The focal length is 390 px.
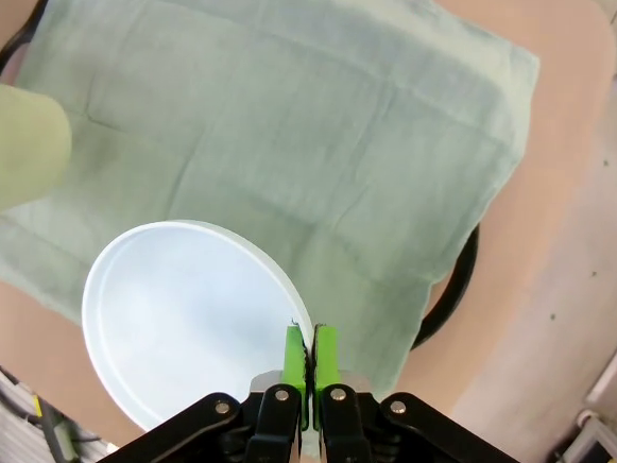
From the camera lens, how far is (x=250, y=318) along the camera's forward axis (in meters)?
0.174

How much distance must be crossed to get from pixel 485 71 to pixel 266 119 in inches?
6.31

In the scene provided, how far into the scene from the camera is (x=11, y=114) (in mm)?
142

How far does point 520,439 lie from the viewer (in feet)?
4.247

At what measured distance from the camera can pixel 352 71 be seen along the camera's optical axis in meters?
0.244

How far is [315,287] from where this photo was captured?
0.271m

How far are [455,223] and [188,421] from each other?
21.0 centimetres

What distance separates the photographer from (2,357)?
0.310 m

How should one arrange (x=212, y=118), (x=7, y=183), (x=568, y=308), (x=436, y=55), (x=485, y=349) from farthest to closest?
(x=568, y=308) > (x=485, y=349) > (x=212, y=118) > (x=436, y=55) > (x=7, y=183)

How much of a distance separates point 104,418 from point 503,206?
0.407m

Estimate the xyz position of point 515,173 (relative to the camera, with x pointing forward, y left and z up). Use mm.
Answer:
(261, -156, 45)

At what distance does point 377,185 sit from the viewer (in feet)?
0.841

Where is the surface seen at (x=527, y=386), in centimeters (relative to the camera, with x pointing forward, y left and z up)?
(125.4, -85.9, -59.6)

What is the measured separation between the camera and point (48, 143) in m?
0.173

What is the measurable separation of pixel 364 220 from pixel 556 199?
16.0 cm

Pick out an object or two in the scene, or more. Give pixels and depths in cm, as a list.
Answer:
- mat (280,131): 25.7 cm
- bowl (178,318): 18.1 cm

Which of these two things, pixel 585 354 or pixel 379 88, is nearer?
pixel 379 88

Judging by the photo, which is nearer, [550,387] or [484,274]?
[484,274]
